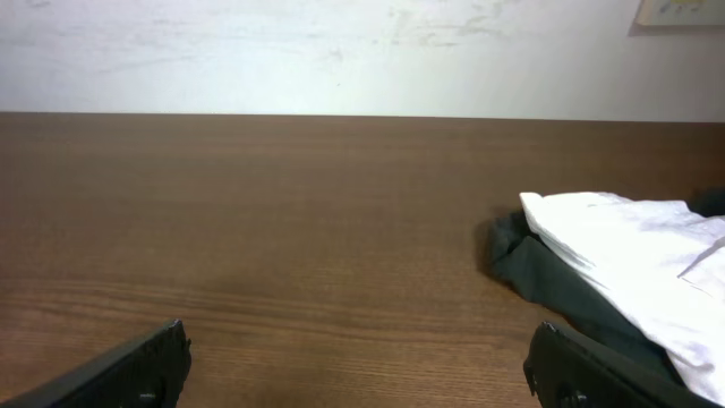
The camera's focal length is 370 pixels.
The off-center distance of the white shirt @ x=633, y=249 from the gripper centerline is 24.2 centimeters right.
In this image, the dark garment @ x=545, y=278 sits on the gripper's right.
Moving straight along its axis, the tool tip reaches the level of the white shirt @ x=633, y=249 after 20.6 centimeters.
